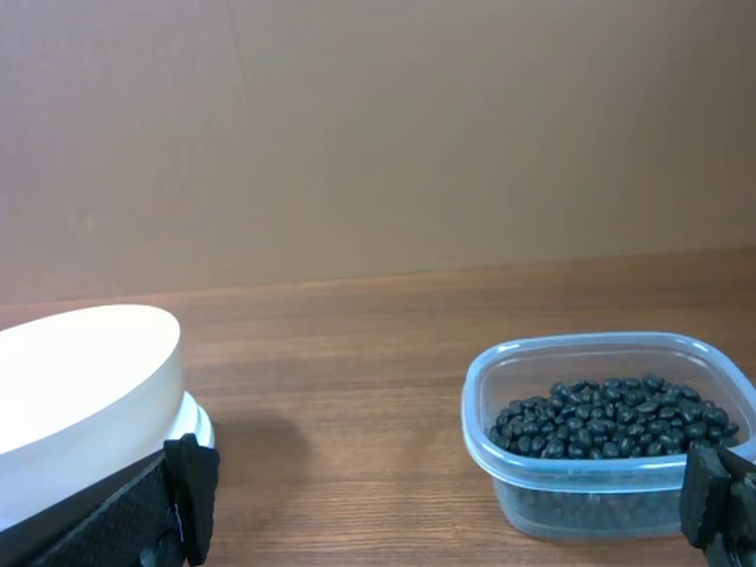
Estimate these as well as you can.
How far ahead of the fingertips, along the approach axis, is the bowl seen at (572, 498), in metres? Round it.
0.12 m

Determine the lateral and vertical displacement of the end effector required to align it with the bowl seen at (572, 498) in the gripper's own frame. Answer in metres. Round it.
0.06 m to the right; 0.13 m down

